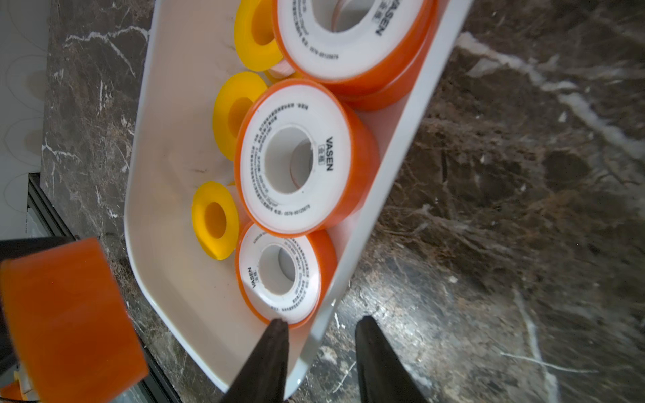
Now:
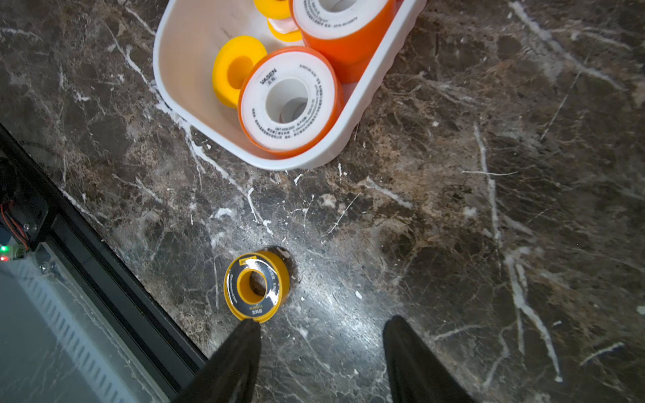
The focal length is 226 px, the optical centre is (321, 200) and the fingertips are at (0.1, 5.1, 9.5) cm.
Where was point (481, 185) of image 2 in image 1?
[532, 378]
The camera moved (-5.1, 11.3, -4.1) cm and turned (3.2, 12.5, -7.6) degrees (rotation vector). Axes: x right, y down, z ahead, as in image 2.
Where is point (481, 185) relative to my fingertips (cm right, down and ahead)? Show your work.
Match in image 1: (532, 378)
Lens distortion: small
With the camera's turn undone = (532, 378) rotated by (-3.2, -12.5, 7.6) degrees = (439, 392)
Disparity in y = 392 - 185 = 207 px
Pixels from centre = 392 - 200 = 192 px
Depth = (focal length * move down - pixels from centre * move ahead) / disparity = (226 * 11.3 - 192 * (-4.1)) / 207 = (2553.8 - (-787.2)) / 207 = 3341 / 207 = 16.1 cm
Right of the camera = (x - centre x) * depth / focal length = (481 - 321) * 16.1 / 226 = 11.4 cm
Down from the camera = (y - centre y) * depth / focal length = (185 - 200) * 16.1 / 226 = -1.1 cm
Offset = (right, down, depth) - fingertips = (11.4, -1.1, 16.1) - (0.1, 5.1, 9.5) = (11.3, -6.2, 6.6) cm
Between the fingers? no
